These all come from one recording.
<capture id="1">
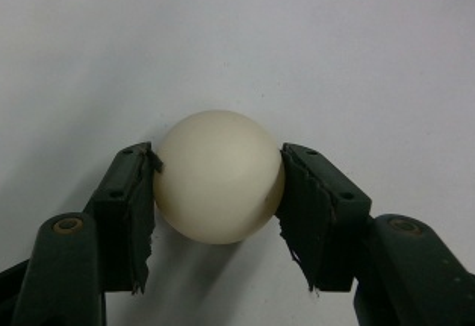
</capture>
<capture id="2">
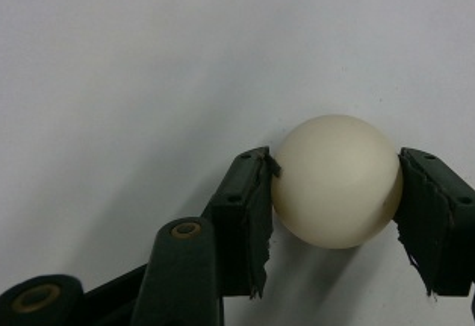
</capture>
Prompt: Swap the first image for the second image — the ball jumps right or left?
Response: right

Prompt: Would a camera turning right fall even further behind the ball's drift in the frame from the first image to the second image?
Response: no

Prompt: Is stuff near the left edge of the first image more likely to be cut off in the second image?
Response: no

